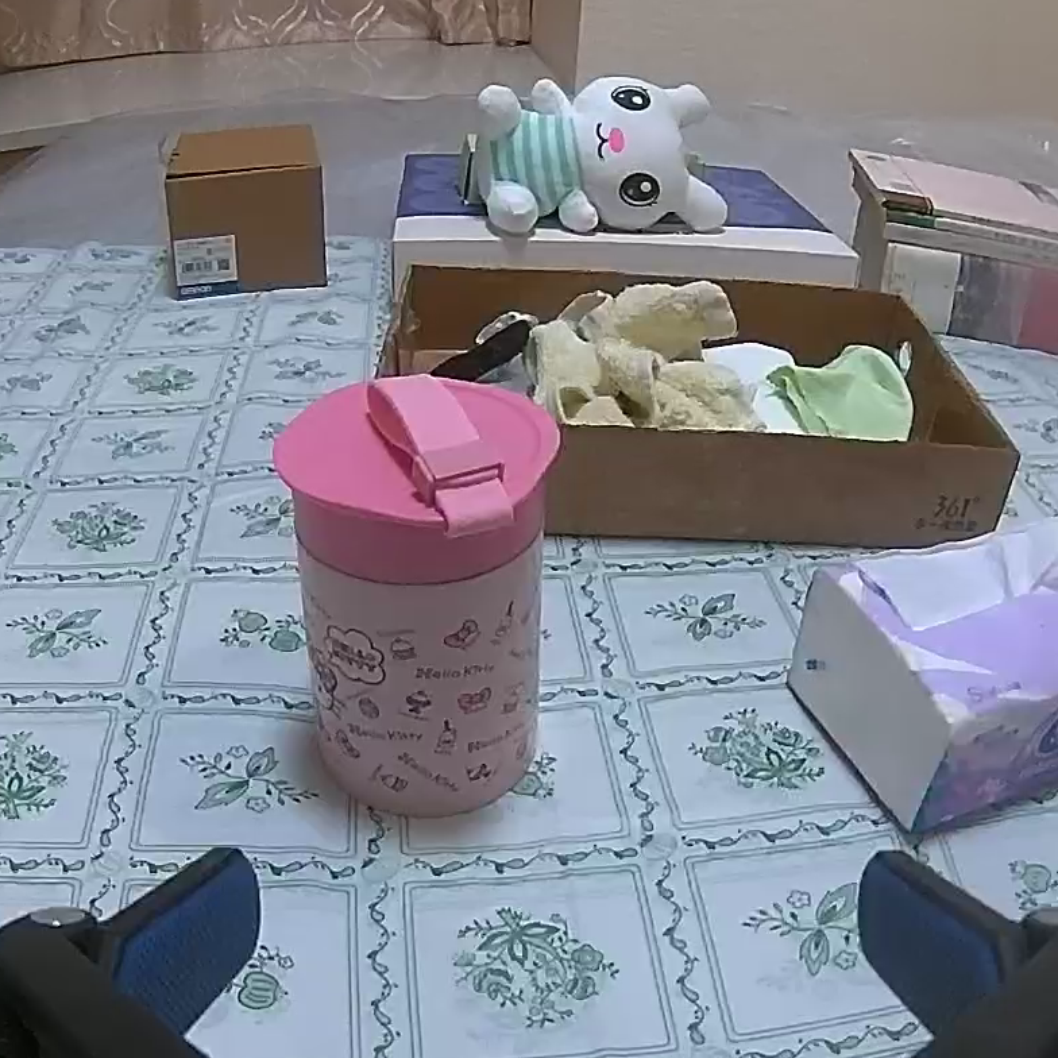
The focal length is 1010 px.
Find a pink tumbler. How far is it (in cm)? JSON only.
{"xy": [410, 478], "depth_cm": 30.0}
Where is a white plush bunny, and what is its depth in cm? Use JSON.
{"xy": [598, 155], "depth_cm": 67.9}
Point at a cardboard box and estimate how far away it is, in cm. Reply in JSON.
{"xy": [246, 192], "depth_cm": 68.8}
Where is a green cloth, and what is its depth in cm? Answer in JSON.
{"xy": [853, 398], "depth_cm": 55.5}
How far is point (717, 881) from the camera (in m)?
0.348
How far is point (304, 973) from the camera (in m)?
0.306
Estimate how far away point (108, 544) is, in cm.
47.4
